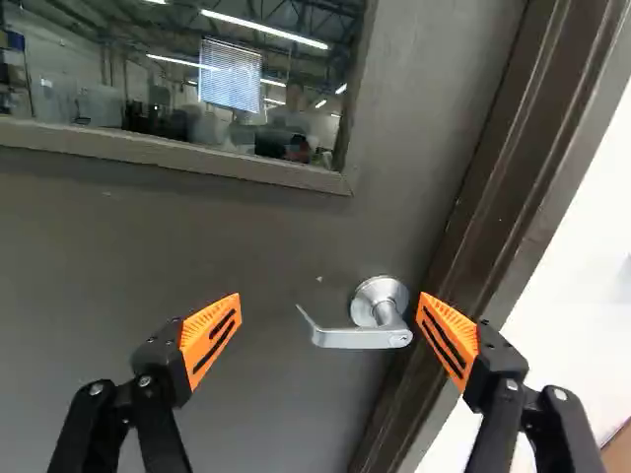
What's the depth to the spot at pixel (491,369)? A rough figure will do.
about 0.11 m
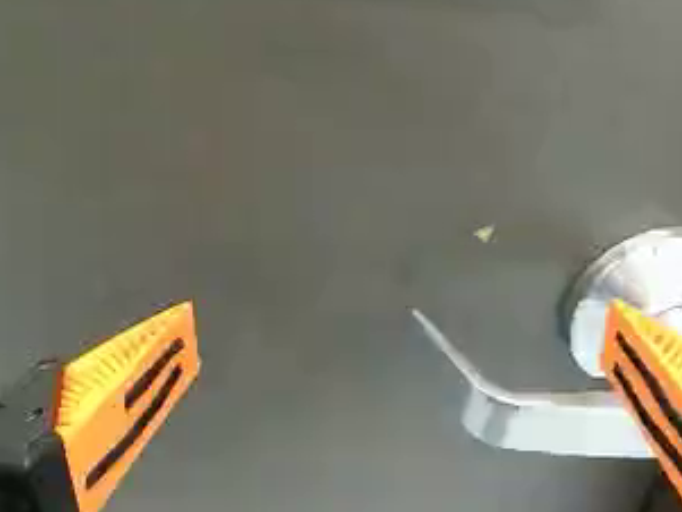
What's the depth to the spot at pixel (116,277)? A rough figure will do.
about 0.22 m
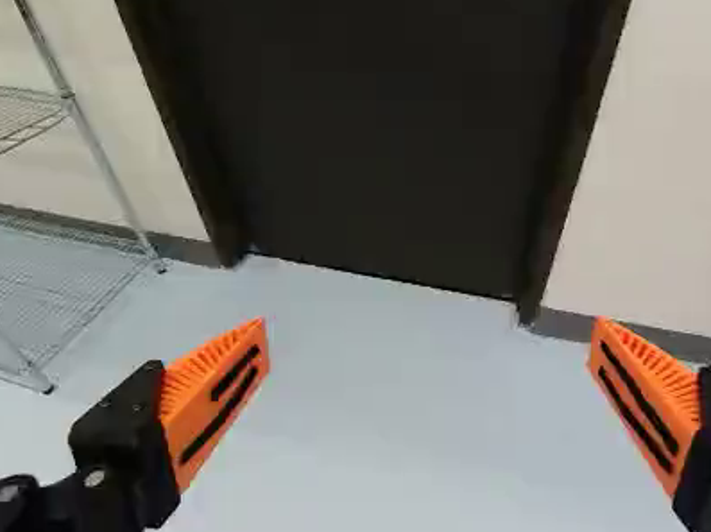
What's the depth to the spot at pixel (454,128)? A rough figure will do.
about 0.87 m
